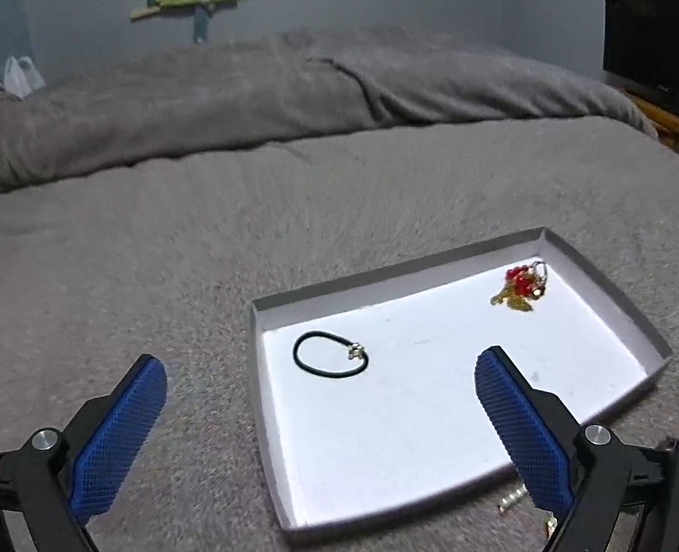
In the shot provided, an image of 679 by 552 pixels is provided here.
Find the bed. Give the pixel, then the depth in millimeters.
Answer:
(259, 222), 466 millimeters

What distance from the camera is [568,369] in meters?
0.260

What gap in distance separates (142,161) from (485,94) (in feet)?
2.285

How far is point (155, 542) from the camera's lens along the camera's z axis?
181 millimetres

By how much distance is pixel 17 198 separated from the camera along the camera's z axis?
0.593 m

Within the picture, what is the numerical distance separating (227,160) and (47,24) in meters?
2.041

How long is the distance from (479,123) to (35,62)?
7.805 ft

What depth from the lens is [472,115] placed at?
69.6 cm

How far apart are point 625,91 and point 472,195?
140.6 centimetres

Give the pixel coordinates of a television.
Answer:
(675, 49)

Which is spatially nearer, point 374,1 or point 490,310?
point 490,310

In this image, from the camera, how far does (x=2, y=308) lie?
1.153ft

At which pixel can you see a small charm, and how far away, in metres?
(330, 355), 0.304 metres

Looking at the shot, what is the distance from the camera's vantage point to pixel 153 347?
1.027 feet

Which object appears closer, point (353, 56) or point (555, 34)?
point (353, 56)

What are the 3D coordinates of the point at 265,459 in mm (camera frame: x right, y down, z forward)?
(-41, 106, 204)

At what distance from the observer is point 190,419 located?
25.8cm

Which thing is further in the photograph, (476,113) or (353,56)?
(353,56)

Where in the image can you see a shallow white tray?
[656,364]

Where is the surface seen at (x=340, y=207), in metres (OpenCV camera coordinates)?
(0.001, -0.085, 0.479)

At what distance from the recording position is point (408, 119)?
68.5 cm
